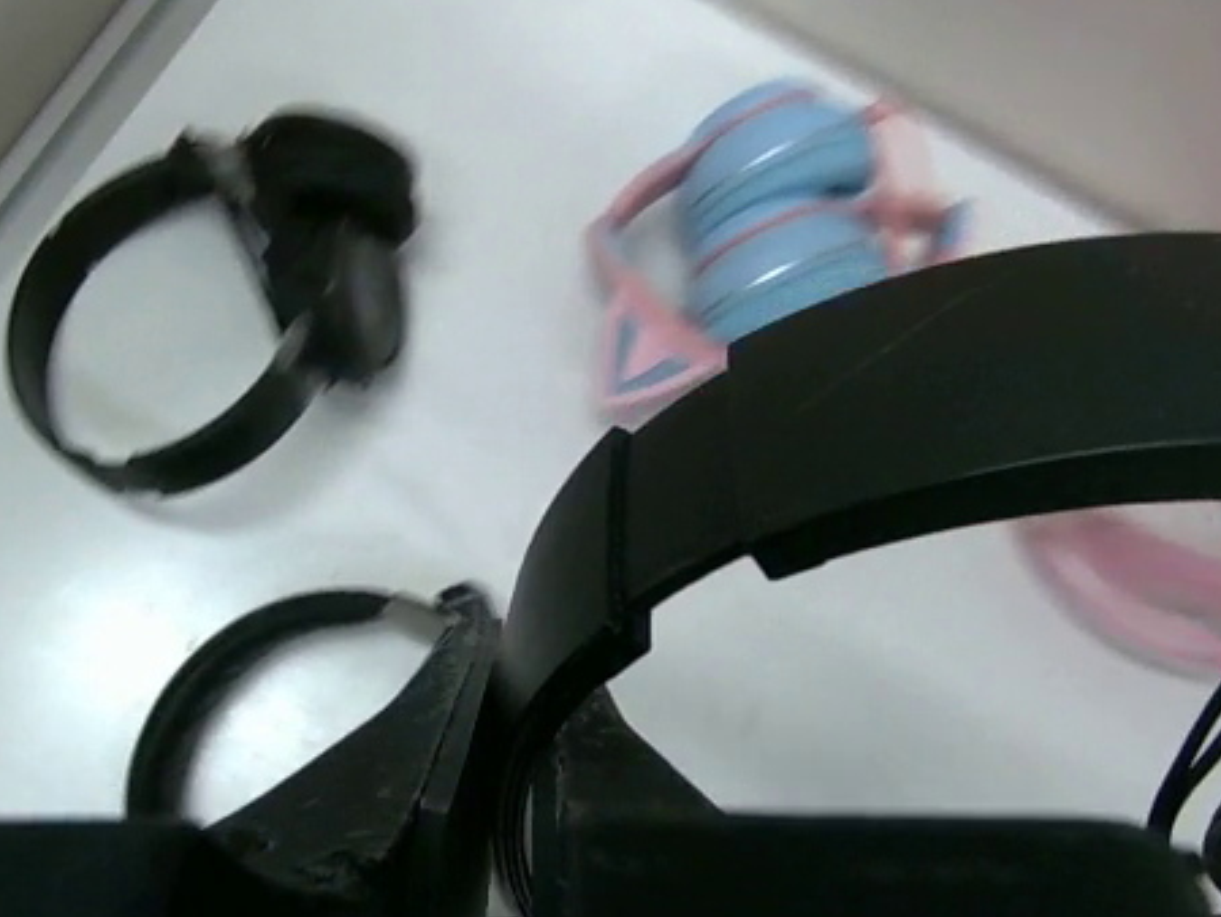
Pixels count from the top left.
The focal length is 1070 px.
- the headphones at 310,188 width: 18 cm.
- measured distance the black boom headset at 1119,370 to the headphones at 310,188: 38 cm.
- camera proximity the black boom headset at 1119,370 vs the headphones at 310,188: The black boom headset.
